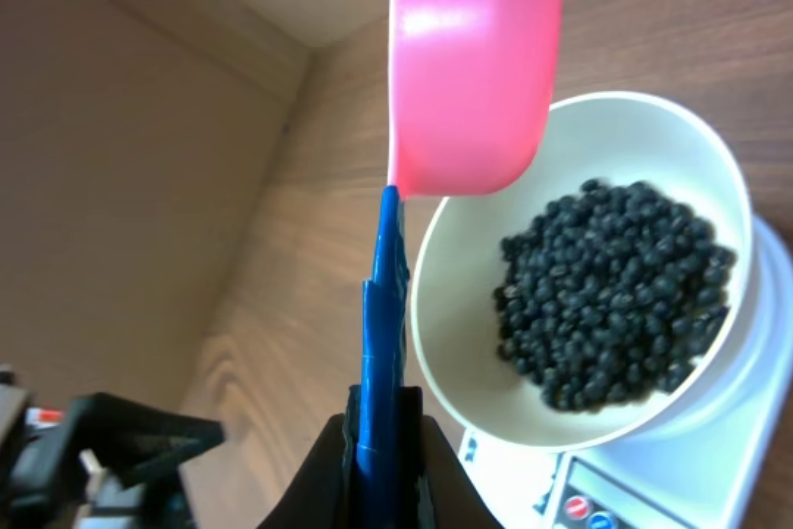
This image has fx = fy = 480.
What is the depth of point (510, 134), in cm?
11.1
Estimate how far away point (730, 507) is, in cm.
20.0
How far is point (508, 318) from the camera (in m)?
0.281
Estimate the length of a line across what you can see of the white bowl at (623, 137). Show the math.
True size ≈ 15.8 cm
Opposite edges: (447, 407), (732, 157)
Size in the image = √((732 - 447)² + (407 - 157)²) = 379 px
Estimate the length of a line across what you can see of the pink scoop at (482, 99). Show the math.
True size ≈ 3.8 cm
Opposite edges: (389, 99), (549, 99)
Size in the image = 549 - 389 = 160 px
